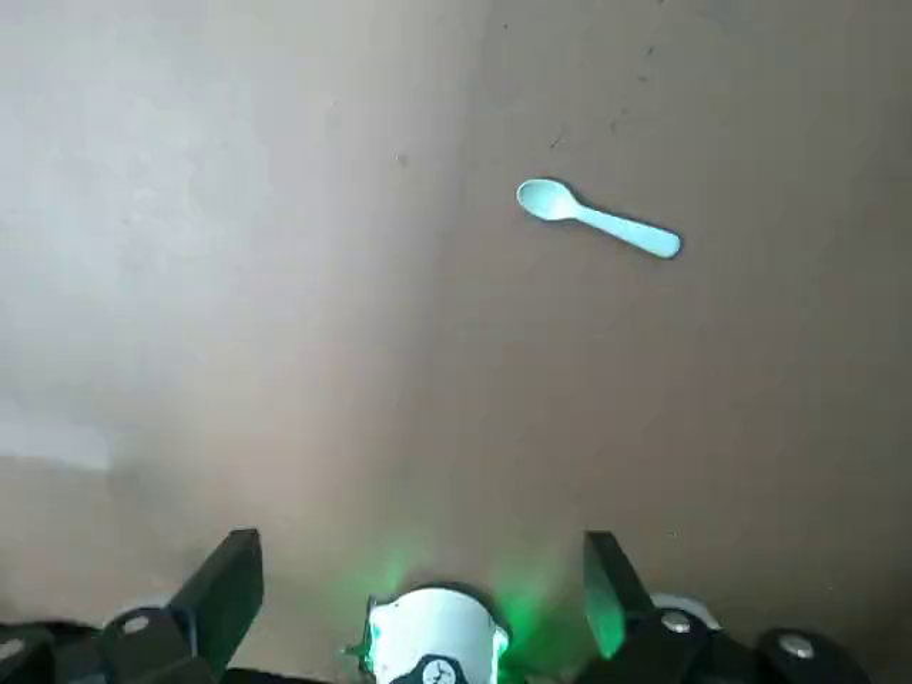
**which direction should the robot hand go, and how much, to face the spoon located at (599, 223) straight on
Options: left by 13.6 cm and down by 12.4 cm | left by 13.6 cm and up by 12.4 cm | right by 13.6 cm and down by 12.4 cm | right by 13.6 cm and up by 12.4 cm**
right by 13.6 cm and up by 12.4 cm

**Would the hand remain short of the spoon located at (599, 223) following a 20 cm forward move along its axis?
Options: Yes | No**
Yes

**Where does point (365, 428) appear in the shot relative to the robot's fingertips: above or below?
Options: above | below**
above

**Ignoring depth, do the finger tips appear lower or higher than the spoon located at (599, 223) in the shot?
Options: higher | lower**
lower

